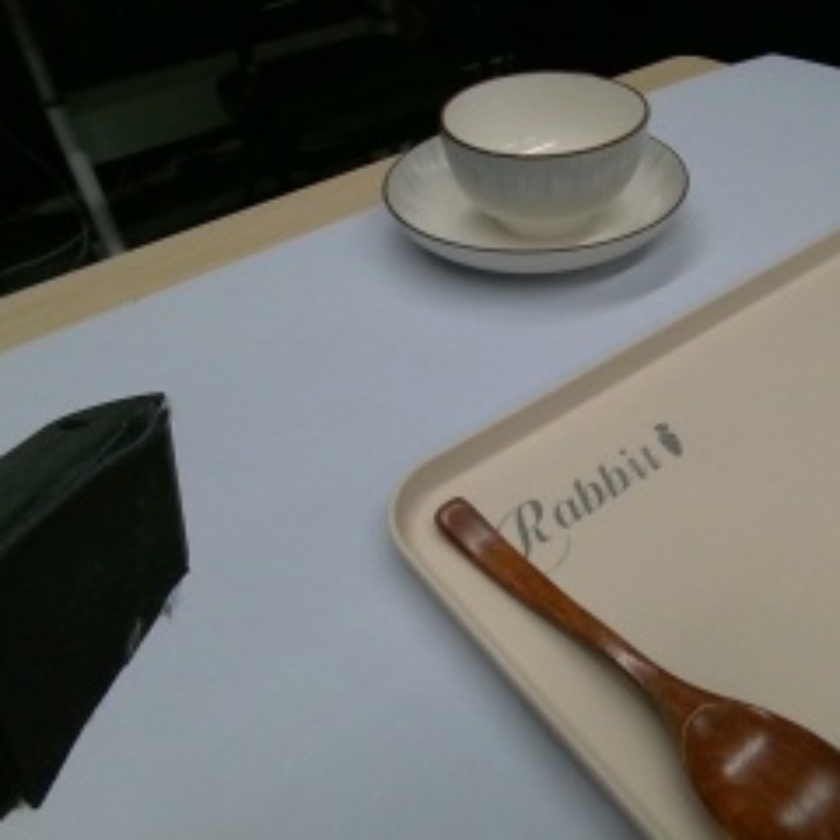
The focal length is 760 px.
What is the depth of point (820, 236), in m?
0.421
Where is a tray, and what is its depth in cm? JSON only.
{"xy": [698, 481], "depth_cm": 31.0}
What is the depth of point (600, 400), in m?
0.349
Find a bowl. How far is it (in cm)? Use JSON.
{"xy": [540, 131], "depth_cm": 46.2}
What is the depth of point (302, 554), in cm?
29.5
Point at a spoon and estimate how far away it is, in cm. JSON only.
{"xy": [778, 785], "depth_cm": 20.4}
